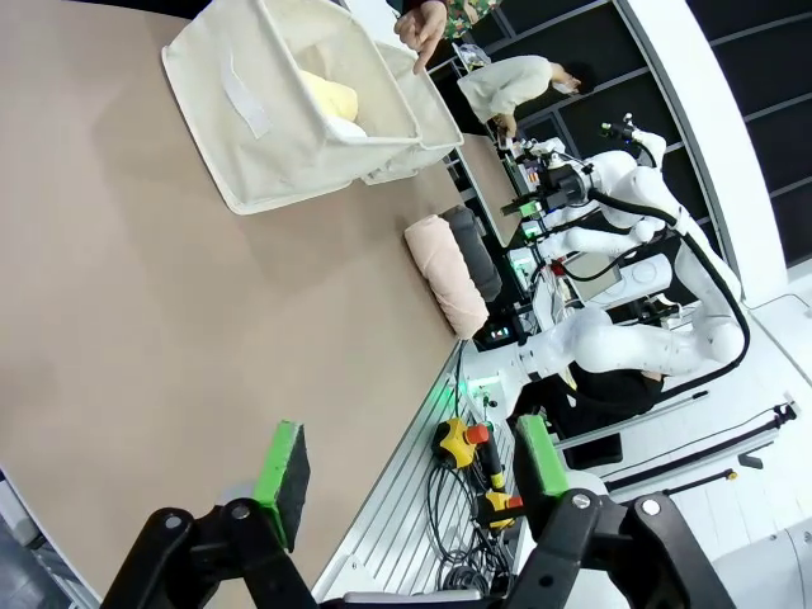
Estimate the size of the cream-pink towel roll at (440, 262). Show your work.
True size ≈ 21.5 cm
Endpoints: (421, 220), (473, 334)
Apparent size = √((473 - 421)² + (334 - 220)²) = 125 px
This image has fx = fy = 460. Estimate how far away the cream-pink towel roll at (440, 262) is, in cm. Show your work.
Depth = focal length · true size / apparent size = 460 · 21.5 / 125 = 79.1 cm
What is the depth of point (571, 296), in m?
3.161
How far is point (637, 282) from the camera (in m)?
4.314
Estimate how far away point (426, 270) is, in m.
0.767
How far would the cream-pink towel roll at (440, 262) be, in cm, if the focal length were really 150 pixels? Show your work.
Depth = focal length · true size / apparent size = 150 · 21.5 / 125 = 25.8 cm
